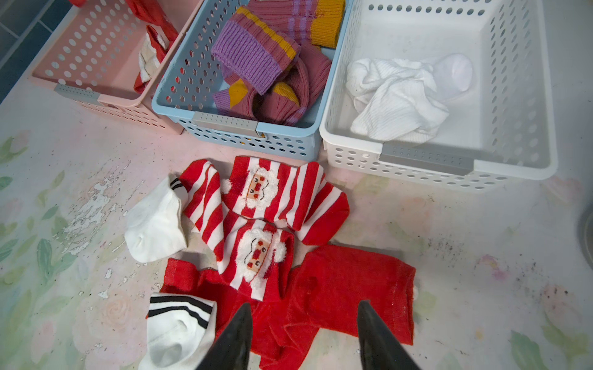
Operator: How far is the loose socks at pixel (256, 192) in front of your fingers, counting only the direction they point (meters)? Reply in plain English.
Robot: Still 0.19 meters.
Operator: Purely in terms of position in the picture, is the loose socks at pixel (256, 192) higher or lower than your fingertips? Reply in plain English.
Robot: In the picture, the loose socks at pixel (256, 192) appears higher than the fingertips.
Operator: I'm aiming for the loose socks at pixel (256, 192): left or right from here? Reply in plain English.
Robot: The loose socks at pixel (256, 192)? left.
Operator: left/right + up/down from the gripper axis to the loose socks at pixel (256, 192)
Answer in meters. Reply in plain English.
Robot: Move 0.06 meters left and 0.04 meters down.
